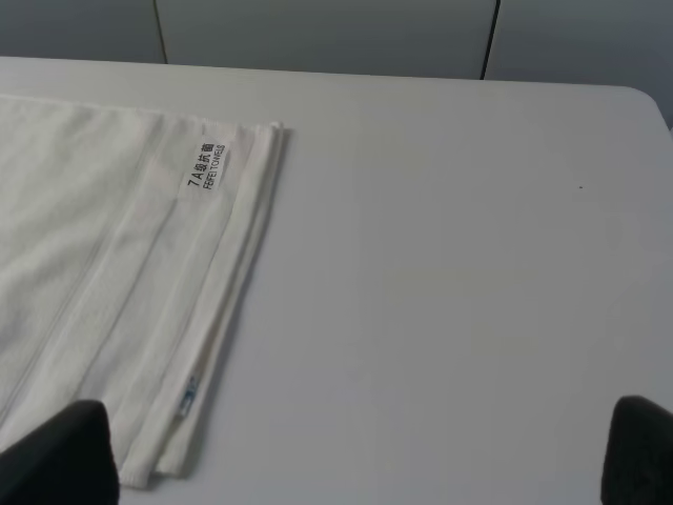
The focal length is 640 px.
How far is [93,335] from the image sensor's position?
16.89 inches

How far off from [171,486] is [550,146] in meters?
0.42

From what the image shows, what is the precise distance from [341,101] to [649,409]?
1.744 feet

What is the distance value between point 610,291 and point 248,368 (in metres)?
0.27

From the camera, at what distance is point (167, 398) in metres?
0.40

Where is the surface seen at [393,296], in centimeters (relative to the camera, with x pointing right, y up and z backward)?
(4.0, -3.0, -46.3)

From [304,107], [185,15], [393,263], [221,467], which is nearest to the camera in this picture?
[221,467]

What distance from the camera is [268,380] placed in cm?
41.4

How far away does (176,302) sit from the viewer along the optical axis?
450 millimetres

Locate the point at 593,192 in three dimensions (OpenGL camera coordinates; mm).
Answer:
(215, 53, -545)

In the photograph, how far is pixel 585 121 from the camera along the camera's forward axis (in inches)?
23.92

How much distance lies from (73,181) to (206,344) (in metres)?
0.20

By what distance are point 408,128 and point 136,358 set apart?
1.045 feet

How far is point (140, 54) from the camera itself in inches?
29.58

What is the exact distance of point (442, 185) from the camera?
542 millimetres

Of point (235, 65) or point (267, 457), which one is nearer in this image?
point (267, 457)

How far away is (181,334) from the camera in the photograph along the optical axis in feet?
1.42

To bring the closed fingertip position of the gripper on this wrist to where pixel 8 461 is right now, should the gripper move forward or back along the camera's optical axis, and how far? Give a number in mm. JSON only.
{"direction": "back", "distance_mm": 31}

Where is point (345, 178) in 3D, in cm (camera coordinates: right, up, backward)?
(0.5, 6.5, -54.3)

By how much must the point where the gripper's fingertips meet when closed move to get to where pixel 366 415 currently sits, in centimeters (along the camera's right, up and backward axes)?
(1.5, -7.0, -28.1)

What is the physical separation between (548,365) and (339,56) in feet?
1.52

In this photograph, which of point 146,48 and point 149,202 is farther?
point 146,48

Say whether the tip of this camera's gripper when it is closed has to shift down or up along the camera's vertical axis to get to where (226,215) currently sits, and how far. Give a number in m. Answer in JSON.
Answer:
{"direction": "up", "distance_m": 0.061}

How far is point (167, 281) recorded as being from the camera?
0.46m

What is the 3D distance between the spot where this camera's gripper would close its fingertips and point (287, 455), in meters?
0.28

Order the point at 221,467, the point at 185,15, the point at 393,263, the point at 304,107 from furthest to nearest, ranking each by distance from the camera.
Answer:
the point at 185,15, the point at 304,107, the point at 393,263, the point at 221,467

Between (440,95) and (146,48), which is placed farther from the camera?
(146,48)
